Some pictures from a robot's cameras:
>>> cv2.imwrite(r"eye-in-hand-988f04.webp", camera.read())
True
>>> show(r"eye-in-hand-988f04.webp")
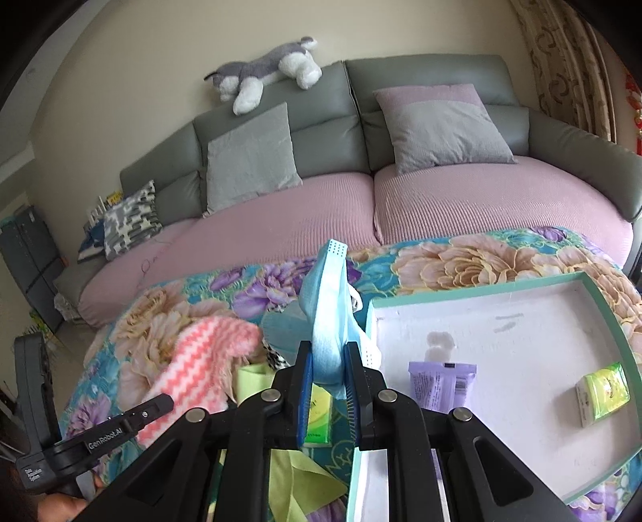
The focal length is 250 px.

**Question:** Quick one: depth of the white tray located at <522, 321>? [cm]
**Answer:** 20.2 cm

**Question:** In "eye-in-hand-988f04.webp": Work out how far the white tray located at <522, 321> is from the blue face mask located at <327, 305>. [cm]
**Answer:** 23.0 cm

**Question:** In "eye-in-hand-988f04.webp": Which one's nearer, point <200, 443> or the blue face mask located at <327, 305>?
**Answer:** point <200, 443>

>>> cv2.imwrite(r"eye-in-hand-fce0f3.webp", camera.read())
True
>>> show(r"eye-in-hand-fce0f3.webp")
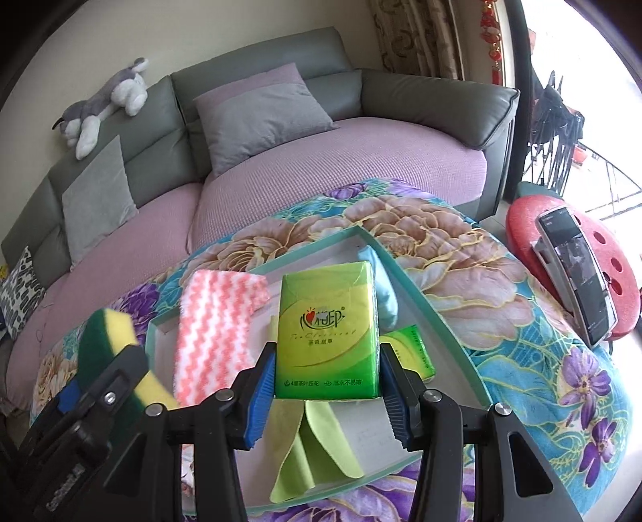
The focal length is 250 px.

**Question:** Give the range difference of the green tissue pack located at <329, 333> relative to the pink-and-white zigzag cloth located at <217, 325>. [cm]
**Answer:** -11.6 cm

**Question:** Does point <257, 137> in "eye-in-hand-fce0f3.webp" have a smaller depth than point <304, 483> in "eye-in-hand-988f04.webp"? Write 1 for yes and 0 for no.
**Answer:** 0

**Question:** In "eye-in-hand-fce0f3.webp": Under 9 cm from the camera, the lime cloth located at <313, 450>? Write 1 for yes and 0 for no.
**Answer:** 0

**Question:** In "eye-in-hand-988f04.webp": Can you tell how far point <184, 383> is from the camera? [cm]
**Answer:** 20.1 cm

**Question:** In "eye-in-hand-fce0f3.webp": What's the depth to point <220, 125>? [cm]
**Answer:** 60.2 cm

